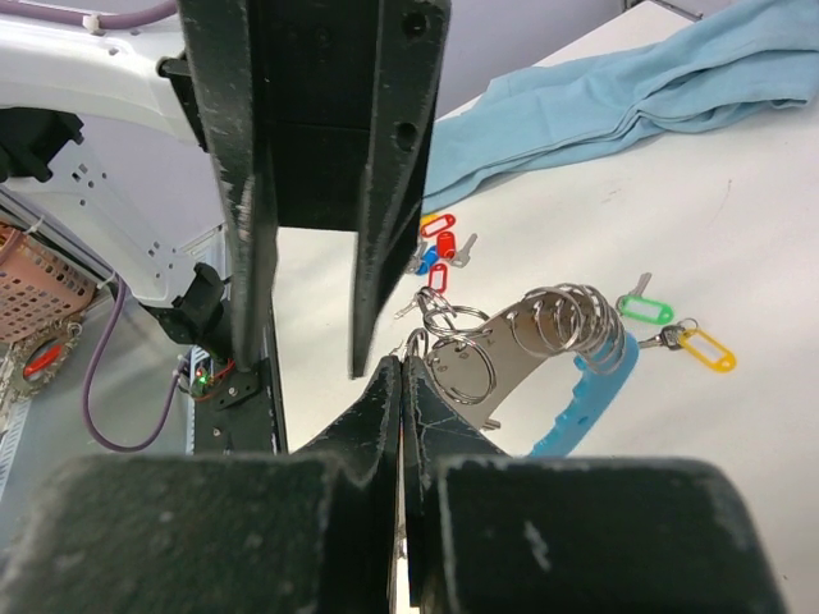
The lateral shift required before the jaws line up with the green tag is 0.233 m right.
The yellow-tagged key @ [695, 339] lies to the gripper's right.
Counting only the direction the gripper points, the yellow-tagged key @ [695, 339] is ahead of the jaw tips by 0.173 m.
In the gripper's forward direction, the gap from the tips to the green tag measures 0.211 m.
